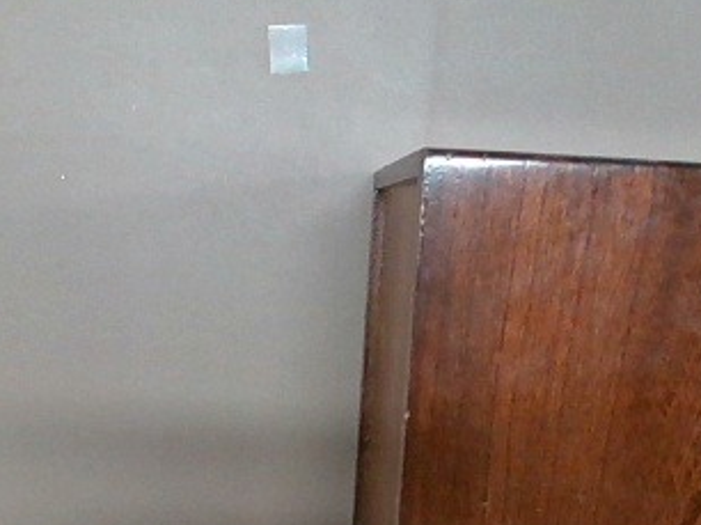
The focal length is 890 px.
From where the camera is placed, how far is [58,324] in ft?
1.865

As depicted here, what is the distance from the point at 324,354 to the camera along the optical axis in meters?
0.585

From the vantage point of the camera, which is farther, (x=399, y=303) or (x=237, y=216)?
(x=237, y=216)

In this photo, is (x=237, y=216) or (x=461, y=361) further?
(x=237, y=216)

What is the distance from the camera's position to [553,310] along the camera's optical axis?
383 millimetres

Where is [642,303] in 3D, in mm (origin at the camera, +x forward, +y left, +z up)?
(386, -122, -18)

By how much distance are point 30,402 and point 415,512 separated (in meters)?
0.305

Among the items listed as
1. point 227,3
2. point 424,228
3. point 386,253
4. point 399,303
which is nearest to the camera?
point 424,228

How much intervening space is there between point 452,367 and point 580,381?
0.181 ft

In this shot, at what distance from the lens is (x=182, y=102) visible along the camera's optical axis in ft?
1.868

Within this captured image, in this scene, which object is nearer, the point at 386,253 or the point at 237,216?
the point at 386,253

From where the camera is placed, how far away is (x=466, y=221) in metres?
0.378

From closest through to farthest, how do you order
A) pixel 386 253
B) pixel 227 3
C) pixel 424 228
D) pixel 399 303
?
1. pixel 424 228
2. pixel 399 303
3. pixel 386 253
4. pixel 227 3

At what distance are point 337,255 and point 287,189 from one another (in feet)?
0.176

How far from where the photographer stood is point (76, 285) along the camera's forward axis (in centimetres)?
56.8

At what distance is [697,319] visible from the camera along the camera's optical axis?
38.8 cm

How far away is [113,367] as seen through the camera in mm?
573

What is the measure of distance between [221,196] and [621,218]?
0.901 feet

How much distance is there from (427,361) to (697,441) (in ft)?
0.402

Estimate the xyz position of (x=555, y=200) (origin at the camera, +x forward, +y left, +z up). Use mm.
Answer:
(381, -84, 25)

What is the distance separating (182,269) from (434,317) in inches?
9.60

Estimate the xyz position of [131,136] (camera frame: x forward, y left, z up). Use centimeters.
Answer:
(56.7, 14.1, 8.0)

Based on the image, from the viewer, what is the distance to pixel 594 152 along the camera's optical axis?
0.595 m
